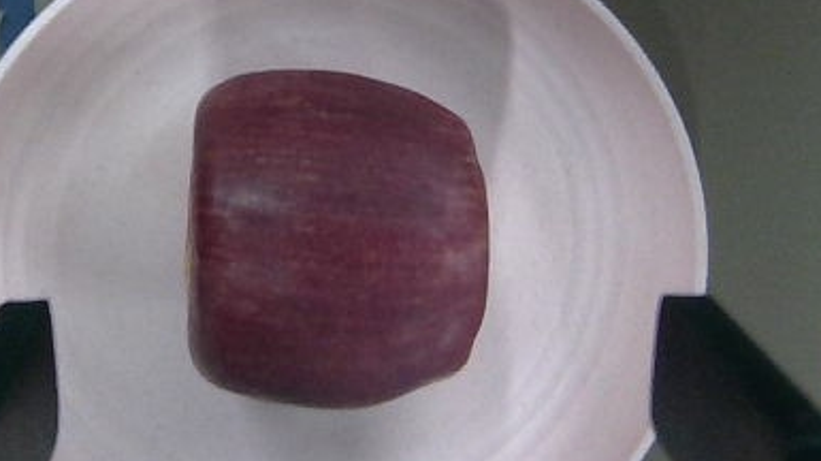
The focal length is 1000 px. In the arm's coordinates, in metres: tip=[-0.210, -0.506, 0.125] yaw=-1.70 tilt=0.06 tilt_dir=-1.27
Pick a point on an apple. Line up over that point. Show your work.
Apple: pixel (337, 229)
Where the gripper would land: (332, 252)
Error right in the image ≈ 0.001 m
Error up in the image ≈ 0.004 m
Image right, in the arm's axes = (cos(yaw), sin(yaw)) = (cos(-1.70), sin(-1.70)) = (-0.129, -0.992)
Image up, in the arm's axes = (-sin(yaw), cos(yaw)) = (0.992, -0.129)
Move = error right × image right + error up × image up = 0.001 × (-0.129, -0.992) + 0.004 × (0.992, -0.129) = (0.004, -0.002) m
Target = tip + move = (-0.210, -0.506) + (0.004, -0.002) = (-0.206, -0.508) m
Length of the move = √(0.004² + (-0.002)²) = 0.004 m
Lined up already (within 0.02 m)? 0.004 < 0.02, so yes
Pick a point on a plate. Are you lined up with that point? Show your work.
Plate: pixel (94, 133)
Where the gripper would land: (332, 252)
Error right in the image ≈ -0.056 m
Error up in the image ≈ 0.010 m
Image right, in the arm's axes = (cos(yaw), sin(yaw)) = (cos(-1.70), sin(-1.70)) = (-0.129, -0.992)
Image up, in the arm's axes = (-sin(yaw), cos(yaw)) = (0.992, -0.129)
Move = error right × image right + error up × image up = -0.056 × (-0.129, -0.992) + 0.010 × (0.992, -0.129) = (0.017, 0.054) m
Target = tip + move = (-0.210, -0.506) + (0.017, 0.054) = (-0.193, -0.452) m
Length of the move = √(0.017² + 0.054²) = 0.057 m
Lined up (within 0.02 m)? 0.057 ≥ 0.02, so no
